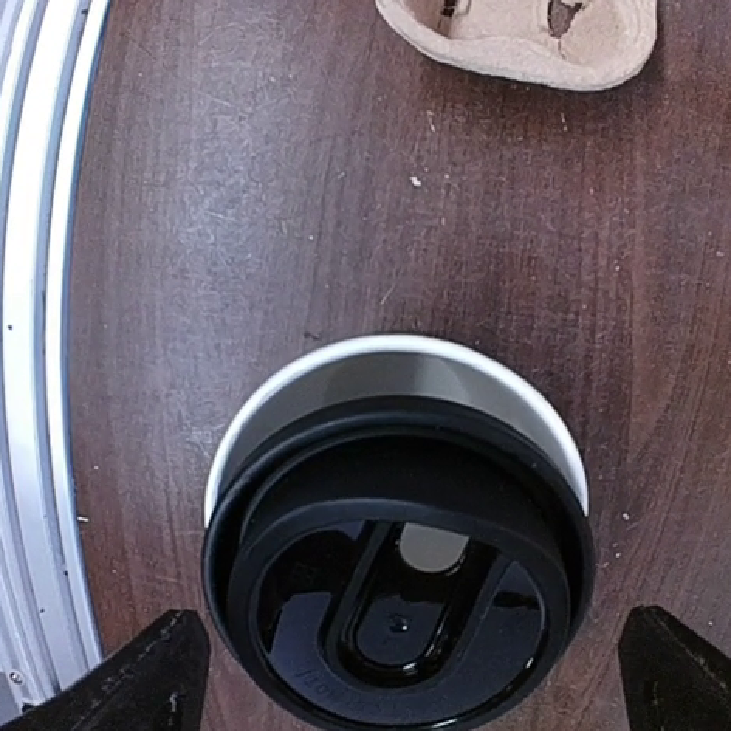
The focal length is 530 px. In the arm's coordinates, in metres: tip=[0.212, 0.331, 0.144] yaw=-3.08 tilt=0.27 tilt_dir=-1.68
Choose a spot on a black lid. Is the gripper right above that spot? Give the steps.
Black lid: at (375, 646)
Spot straight below the gripper: (412, 629)
Error right in the image ~ -0.008 m
Error up in the image ~ -0.003 m
Image right, in the arm's axes = (cos(yaw), sin(yaw)) = (cos(-3.08), sin(-3.08)) = (-0.998, -0.062)
Image up, in the arm's axes = (-sin(yaw), cos(yaw)) = (0.062, -0.998)
Move = error right * image right + error up * image up = -0.008 * (-0.998, -0.062) + (-0.003) * (0.062, -0.998) = (0.008, 0.003) m
New position = tip + move = (0.212, 0.331) + (0.008, 0.003) = (0.220, 0.334) m
Length of the move = sqrt(0.008**2 + 0.003**2) = 0.009 m
Lined up (within 0.02 m)? 0.009 < 0.02, so yes
